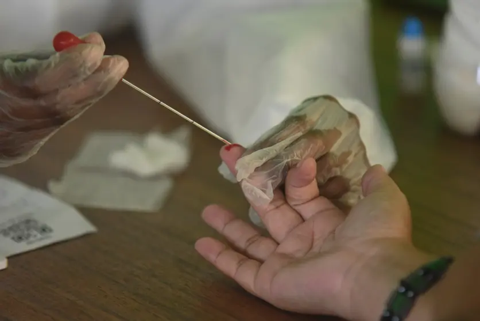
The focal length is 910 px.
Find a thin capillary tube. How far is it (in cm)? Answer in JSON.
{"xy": [74, 39], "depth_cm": 60.0}
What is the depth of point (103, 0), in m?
0.959
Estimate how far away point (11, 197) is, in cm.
72.7
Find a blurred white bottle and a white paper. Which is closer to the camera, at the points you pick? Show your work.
Blurred white bottle: at (412, 57), depth ≈ 96.2 cm
White paper: at (110, 179), depth ≈ 76.8 cm
Compare the depths: 76.8 < 96.2
Closer to the camera: white paper
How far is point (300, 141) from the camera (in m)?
0.642
